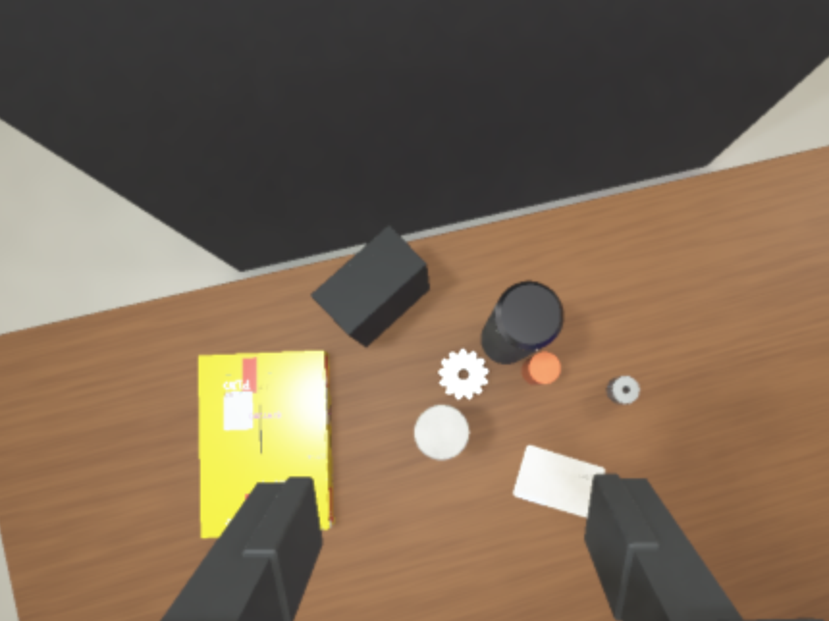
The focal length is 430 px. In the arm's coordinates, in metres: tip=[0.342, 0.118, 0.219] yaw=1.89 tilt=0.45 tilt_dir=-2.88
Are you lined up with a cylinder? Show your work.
Cylinder: pixel (442, 432)
Spot straight below the gripper: (447, 435)
Gap right in the picture ≈ -0.004 m
Gap up in the picture ≈ 0.003 m
Picture right, in the arm's axes = (cos(yaw), sin(yaw)) = (cos(1.89), sin(1.89)) = (-0.314, 0.949)
Picture up, in the arm's axes = (-sin(yaw), cos(yaw)) = (-0.949, -0.314)
Move = gap right × picture right + gap up × picture up = -0.004 × (-0.314, 0.949) + 0.003 × (-0.949, -0.314) = (-0.002, -0.005) m
Goal = tip + move = (0.342, 0.118) + (-0.002, -0.005) = (0.340, 0.113) m
Length of the move = √((-0.002)² + (-0.005)²) = 0.005 m
Lined up (within 0.02 m)? 0.005 < 0.02, so yes
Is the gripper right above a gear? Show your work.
Gear: pixel (473, 375)
Spot straight below the gripper: (447, 435)
Gap right in the picture ≈ 0.027 m
Gap up in the picture ≈ 0.055 m
Picture right, in the arm's axes = (cos(yaw), sin(yaw)) = (cos(1.89), sin(1.89)) = (-0.314, 0.949)
Picture up, in the arm's axes = (-sin(yaw), cos(yaw)) = (-0.949, -0.314)
Move = gap right × picture right + gap up × picture up = 0.027 × (-0.314, 0.949) + 0.055 × (-0.949, -0.314) = (-0.061, 0.008) m
Goal = tip + move = (0.342, 0.118) + (-0.061, 0.008) = (0.281, 0.126) m
Length of the move = √((-0.061)² + 0.008²) = 0.062 m
Lined up (within 0.02 m)? 0.062 ≥ 0.02, so no
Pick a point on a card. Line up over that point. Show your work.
Card: pixel (556, 481)
Spot straight below the gripper: (447, 435)
Gap right in the picture ≈ 0.114 m
Gap up in the picture ≈ -0.054 m
Picture right, in the arm's axes = (cos(yaw), sin(yaw)) = (cos(1.89), sin(1.89)) = (-0.314, 0.949)
Picture up, in the arm's axes = (-sin(yaw), cos(yaw)) = (-0.949, -0.314)
Move = gap right × picture right + gap up × picture up = 0.114 × (-0.314, 0.949) + (-0.054) × (-0.949, -0.314) = (0.015, 0.125) m
Goal = tip + move = (0.342, 0.118) + (0.015, 0.125) = (0.357, 0.243) m
Length of the move = √(0.015² + 0.125²) = 0.126 m
Lined up already (within 0.02 m)? 0.126 ≥ 0.02, so no
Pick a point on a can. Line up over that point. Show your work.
Can: pixel (521, 323)
Spot straight below the gripper: (447, 435)
Gap right in the picture ≈ 0.055 m
Gap up in the picture ≈ 0.087 m
Picture right, in the arm's axes = (cos(yaw), sin(yaw)) = (cos(1.89), sin(1.89)) = (-0.314, 0.949)
Picture up, in the arm's axes = (-sin(yaw), cos(yaw)) = (-0.949, -0.314)
Move = gap right × picture right + gap up × picture up = 0.055 × (-0.314, 0.949) + 0.087 × (-0.949, -0.314) = (-0.100, 0.025) m
Goal = tip + move = (0.342, 0.118) + (-0.100, 0.025) = (0.242, 0.143) m
Length of the move = √((-0.100)² + 0.025²) = 0.103 m
Lined up already (within 0.02 m)? 0.103 ≥ 0.02, so no
